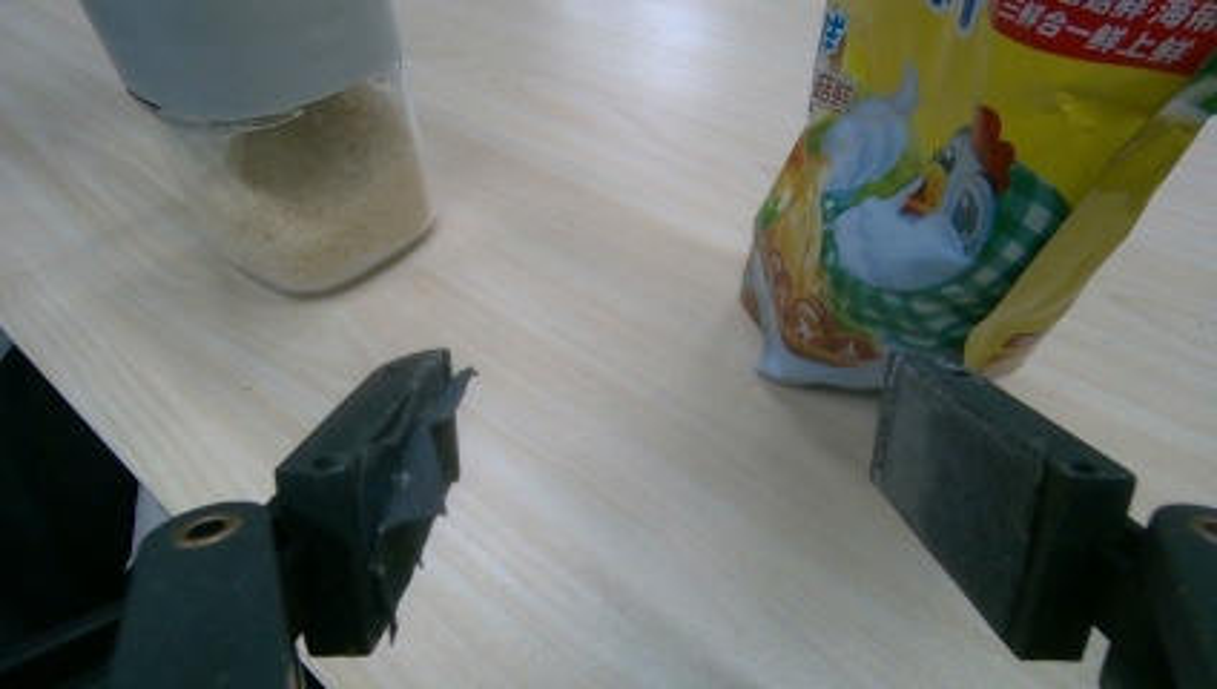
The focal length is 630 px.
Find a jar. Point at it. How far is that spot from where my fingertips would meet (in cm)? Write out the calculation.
Where the fingertips would meet: at (656, 381), depth ~ 11.2 cm
Jar: at (265, 78), depth ~ 16.7 cm
Forward = object depth - fingertip depth = 16.7 - 11.2 = 5.5 cm
Right of the fingertips ~ -10.1 cm
Down from the fingertips ~ -7.8 cm
Distance = sqrt(forward**2 + right**2 + down**2) = sqrt(5.5**2 + (-10.1)**2 + (-7.8)**2) = 13.9 cm
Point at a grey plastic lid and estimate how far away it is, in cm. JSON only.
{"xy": [225, 61], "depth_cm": 16.0}
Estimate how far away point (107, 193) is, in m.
0.284
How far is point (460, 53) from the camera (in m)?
0.385
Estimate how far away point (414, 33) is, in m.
0.411
